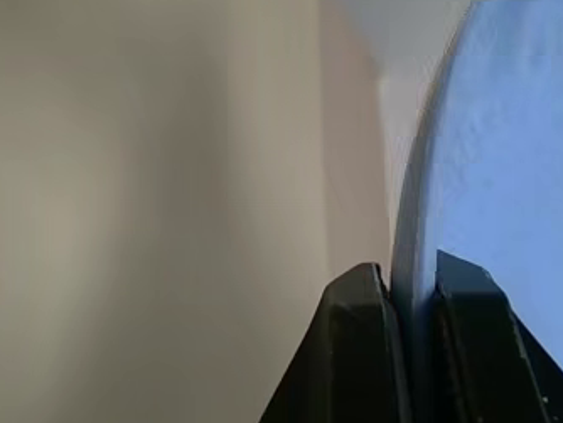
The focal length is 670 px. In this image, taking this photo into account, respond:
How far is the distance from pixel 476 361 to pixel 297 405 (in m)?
0.019

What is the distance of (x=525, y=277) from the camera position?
11.6cm

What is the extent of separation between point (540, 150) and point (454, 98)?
0.040 metres

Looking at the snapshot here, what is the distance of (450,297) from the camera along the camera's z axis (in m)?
0.075

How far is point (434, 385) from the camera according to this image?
2.80 inches

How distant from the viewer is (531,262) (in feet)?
0.383

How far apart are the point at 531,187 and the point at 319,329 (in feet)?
0.213

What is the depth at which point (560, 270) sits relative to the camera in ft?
0.395

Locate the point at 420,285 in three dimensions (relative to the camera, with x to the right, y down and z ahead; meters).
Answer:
(0.017, 0.009, 0.078)

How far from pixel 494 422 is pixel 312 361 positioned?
0.064 ft

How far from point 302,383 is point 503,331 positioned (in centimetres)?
2.3

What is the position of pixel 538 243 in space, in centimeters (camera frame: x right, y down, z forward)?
(4.7, 0.6, 11.9)

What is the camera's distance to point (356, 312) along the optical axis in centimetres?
7.4

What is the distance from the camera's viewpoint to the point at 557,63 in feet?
0.415

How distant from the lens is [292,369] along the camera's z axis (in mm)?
71

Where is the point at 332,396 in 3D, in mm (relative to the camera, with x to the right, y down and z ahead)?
(5, 18, 64)

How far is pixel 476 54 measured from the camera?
103mm
